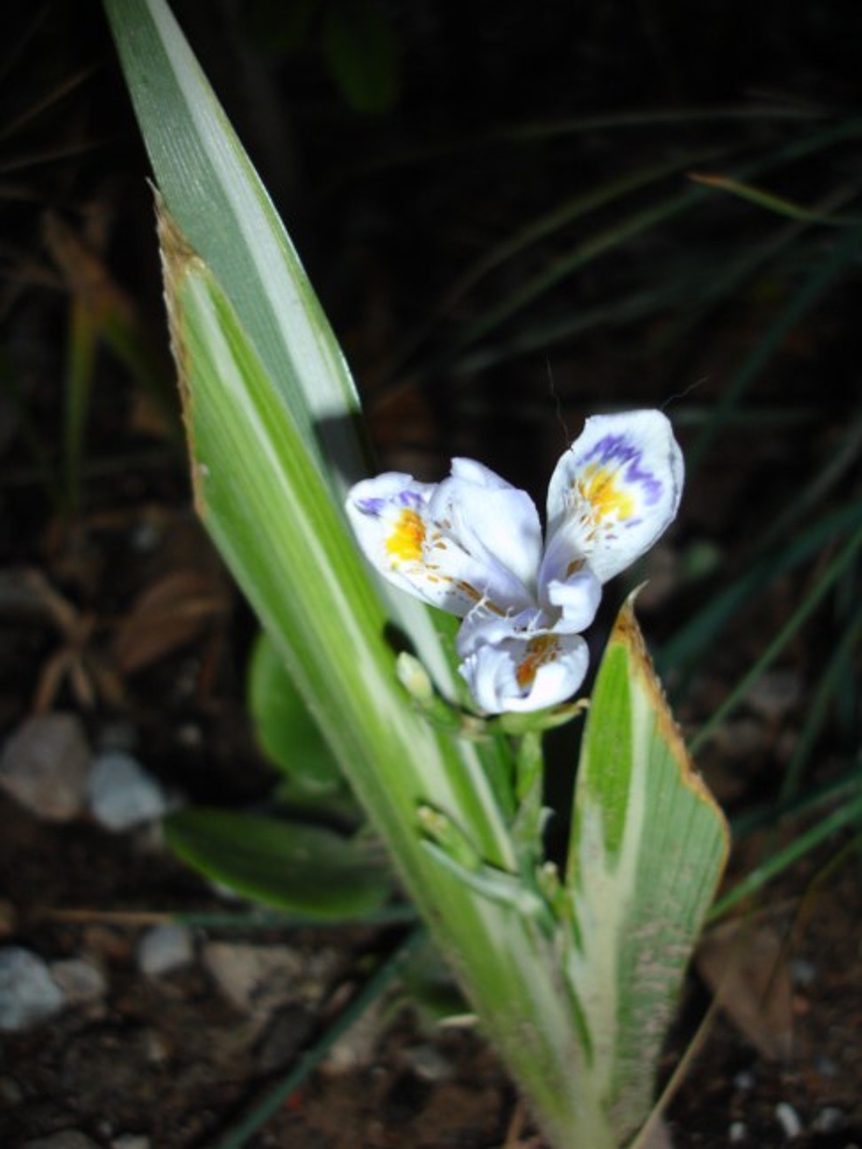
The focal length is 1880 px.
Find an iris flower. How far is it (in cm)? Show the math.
Location: (511, 554)
Edges: (433, 603), (681, 461)
Span in pixels = sqrt((681 - 433)**2 + (603 - 461)**2) = 286 px
Actual span ~ 3.8 cm
Depth = focal length * actual span / span in pixels = 1880 * 3.8 / 286 = 25.0 cm
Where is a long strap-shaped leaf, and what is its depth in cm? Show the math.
Location: (362, 683)
Edges: (164, 229), (575, 1144)
Span in pixels = sqrt((575 - 164)**2 + (1144 - 229)**2) = 1003 px
Actual span ~ 15.2 cm
Depth = focal length * actual span / span in pixels = 1880 * 15.2 / 1003 = 28.5 cm
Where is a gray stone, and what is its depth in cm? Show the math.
Location: (125, 793)
Edges: (94, 761), (149, 821)
Span in pixels = sqrt((149 - 94)**2 + (821 - 761)**2) = 81 px
Actual span ~ 1.7 cm
Depth = focal length * actual span / span in pixels = 1880 * 1.7 / 81 = 39.5 cm
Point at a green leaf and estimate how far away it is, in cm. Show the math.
Location: (635, 876)
Edges: (625, 1142), (630, 600)
Span in pixels = sqrt((630 - 625)**2 + (1142 - 600)**2) = 542 px
Actual span ~ 8.1 cm
Depth = focal length * actual span / span in pixels = 1880 * 8.1 / 542 = 28.1 cm
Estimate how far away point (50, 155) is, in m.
0.347
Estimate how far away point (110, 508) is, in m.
0.494
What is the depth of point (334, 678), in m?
0.287
